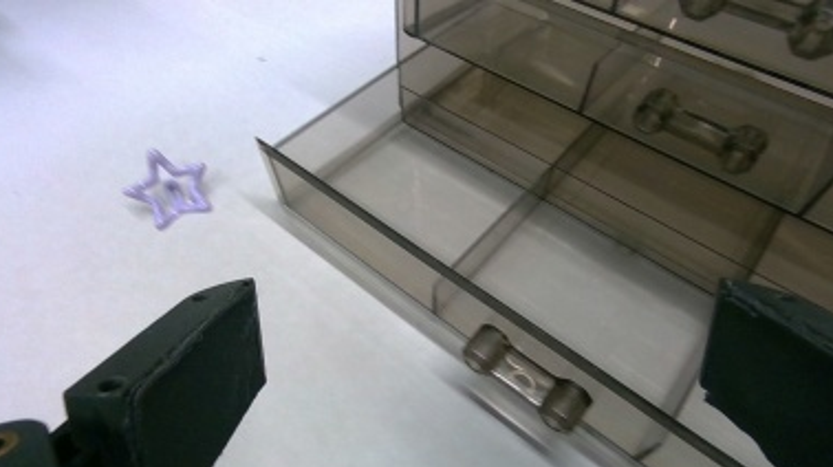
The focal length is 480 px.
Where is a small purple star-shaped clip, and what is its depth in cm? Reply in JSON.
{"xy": [186, 201], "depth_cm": 18.4}
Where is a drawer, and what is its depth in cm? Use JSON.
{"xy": [430, 203], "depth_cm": 18.7}
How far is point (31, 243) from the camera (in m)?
0.17
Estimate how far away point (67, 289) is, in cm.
15.8
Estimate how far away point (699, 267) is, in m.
0.17
